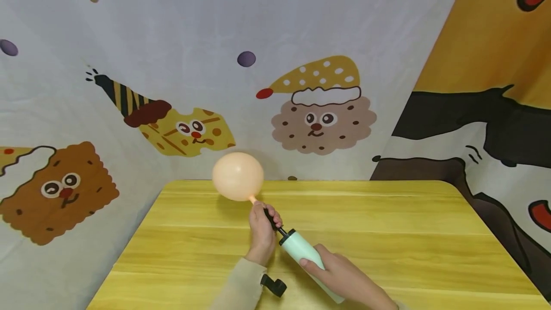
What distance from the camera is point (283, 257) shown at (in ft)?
1.738

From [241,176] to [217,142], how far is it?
6.04 inches

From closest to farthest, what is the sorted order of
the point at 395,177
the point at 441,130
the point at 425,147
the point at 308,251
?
the point at 308,251 < the point at 441,130 < the point at 425,147 < the point at 395,177

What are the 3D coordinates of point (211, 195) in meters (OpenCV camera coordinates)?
(-0.209, 0.148, 0.669)

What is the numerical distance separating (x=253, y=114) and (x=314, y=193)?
0.364m

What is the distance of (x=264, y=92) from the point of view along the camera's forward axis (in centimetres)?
46.6

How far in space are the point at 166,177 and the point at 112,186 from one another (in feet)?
0.599

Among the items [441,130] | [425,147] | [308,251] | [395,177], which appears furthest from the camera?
[395,177]

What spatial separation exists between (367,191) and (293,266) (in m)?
0.364

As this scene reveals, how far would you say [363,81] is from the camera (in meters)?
0.439

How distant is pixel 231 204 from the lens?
25.21 inches

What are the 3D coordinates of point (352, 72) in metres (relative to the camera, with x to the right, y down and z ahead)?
(0.165, -0.192, 0.424)

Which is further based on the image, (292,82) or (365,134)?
(365,134)

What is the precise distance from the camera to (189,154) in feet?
2.145

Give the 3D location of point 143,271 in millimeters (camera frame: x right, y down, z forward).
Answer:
(-338, 331, 522)

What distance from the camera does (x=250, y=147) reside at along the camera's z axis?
607mm

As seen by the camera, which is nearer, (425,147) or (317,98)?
(317,98)

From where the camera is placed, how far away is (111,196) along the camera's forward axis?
21.43 inches

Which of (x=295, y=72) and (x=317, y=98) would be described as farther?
(x=317, y=98)

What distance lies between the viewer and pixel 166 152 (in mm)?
641

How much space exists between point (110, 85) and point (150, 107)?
0.092m

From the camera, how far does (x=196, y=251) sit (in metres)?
0.550

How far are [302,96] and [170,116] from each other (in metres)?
0.350
